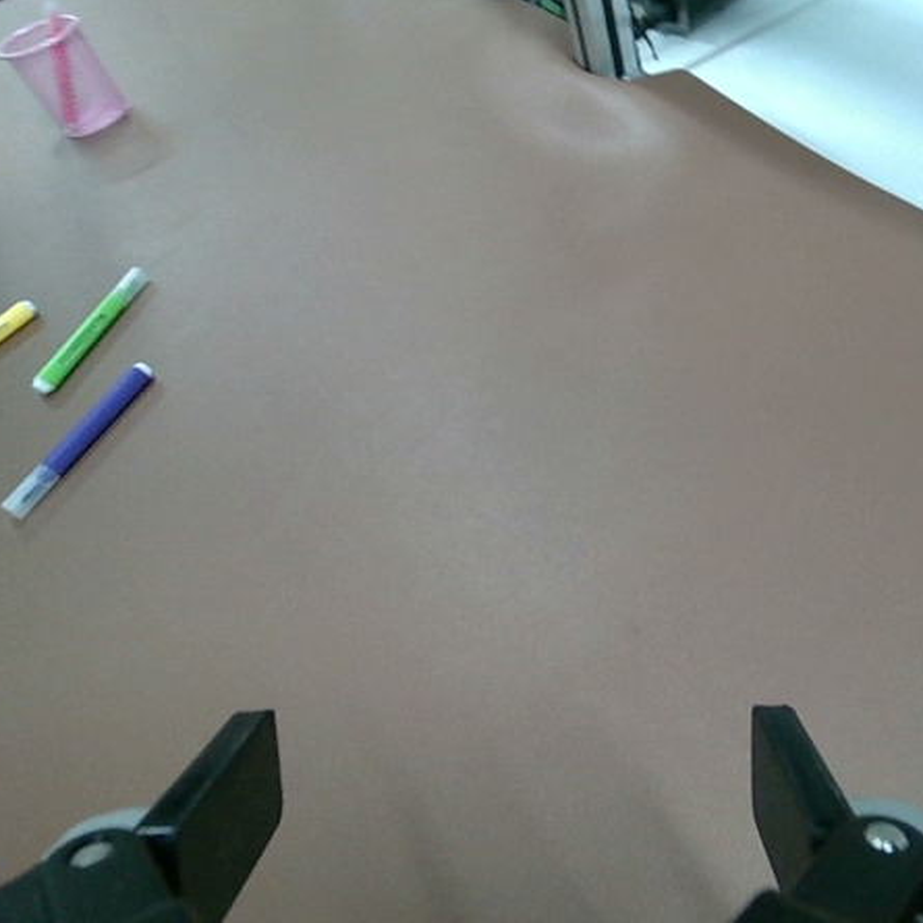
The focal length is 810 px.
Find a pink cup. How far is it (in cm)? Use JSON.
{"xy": [59, 63], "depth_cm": 85.9}
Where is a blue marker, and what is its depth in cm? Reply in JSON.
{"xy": [137, 378], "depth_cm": 57.3}
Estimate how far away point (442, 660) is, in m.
0.389
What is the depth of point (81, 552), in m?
0.489
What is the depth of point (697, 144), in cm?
61.5
